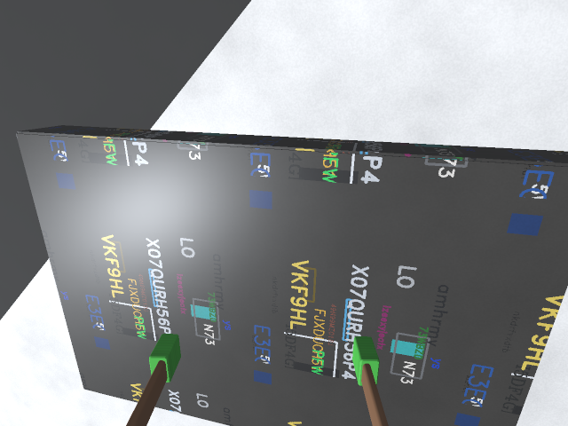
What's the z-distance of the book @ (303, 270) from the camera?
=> The book @ (303, 270) sits about 150 mm away.
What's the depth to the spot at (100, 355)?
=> Roughly 204 mm from the viewpoint.
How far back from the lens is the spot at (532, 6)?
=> Its depth is about 121 mm.
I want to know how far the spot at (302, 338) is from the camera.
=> Roughly 163 mm.
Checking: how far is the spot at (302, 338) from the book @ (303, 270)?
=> My estimate is 38 mm.
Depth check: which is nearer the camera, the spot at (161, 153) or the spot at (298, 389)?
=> Looks like the spot at (161, 153).
